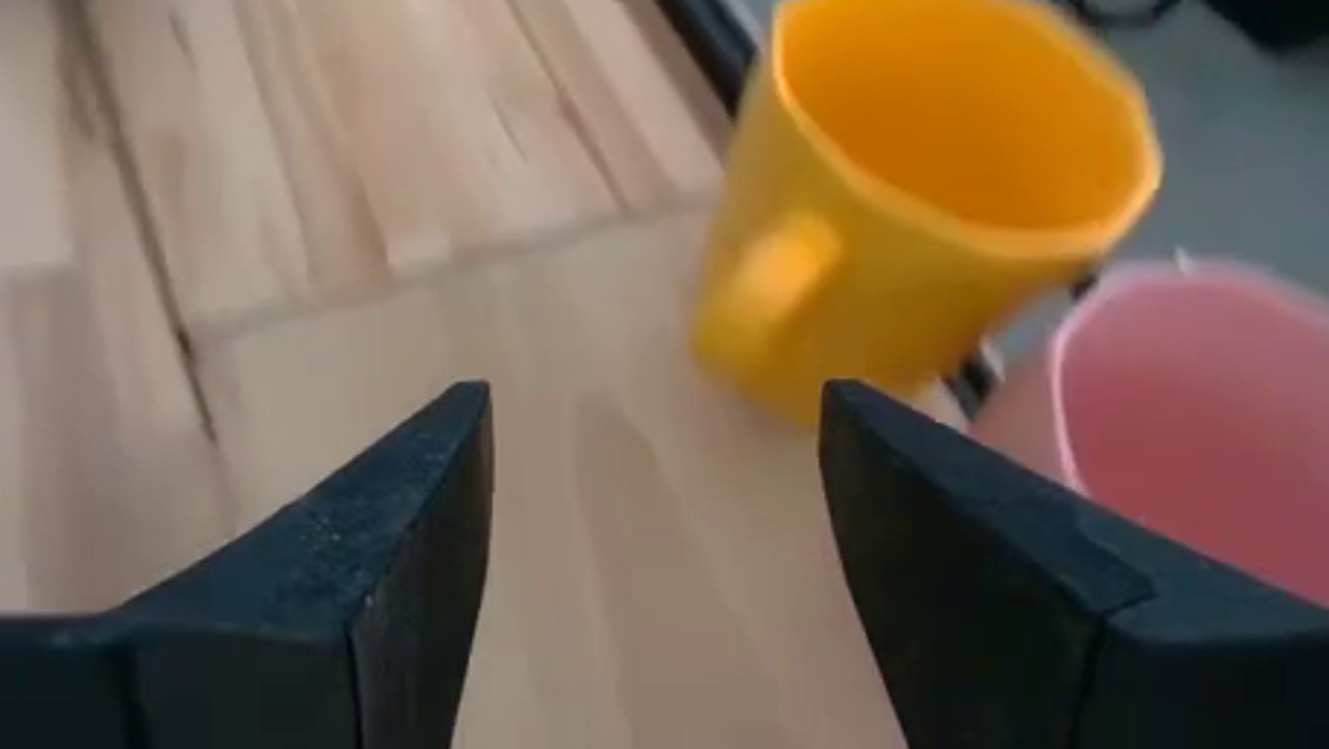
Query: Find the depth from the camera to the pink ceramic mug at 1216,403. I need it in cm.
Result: About 19.3 centimeters.
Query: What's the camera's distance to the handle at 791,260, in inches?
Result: 7.5 inches, roughly.
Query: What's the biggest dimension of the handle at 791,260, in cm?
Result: Probably 3.6 centimeters.
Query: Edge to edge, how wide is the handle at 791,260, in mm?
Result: Best guess: 14 millimeters.
